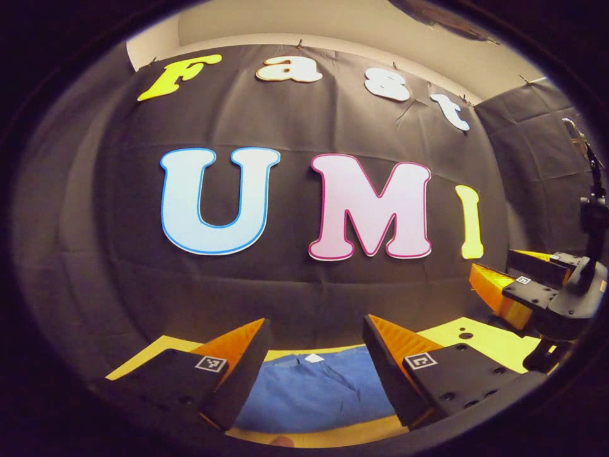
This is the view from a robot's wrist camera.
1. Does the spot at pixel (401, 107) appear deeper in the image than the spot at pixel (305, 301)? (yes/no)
Yes
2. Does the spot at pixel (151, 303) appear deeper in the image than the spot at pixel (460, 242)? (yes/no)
No
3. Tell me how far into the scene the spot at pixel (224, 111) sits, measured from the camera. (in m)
Depth: 0.441 metres.
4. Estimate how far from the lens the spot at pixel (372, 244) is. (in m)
Close to 0.471 metres.
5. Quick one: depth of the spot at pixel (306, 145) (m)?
It's about 0.466 metres away.
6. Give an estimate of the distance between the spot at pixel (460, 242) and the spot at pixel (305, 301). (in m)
About 0.535 metres, straight-line.
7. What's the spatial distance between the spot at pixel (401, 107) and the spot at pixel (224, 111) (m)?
I get 0.574 metres.
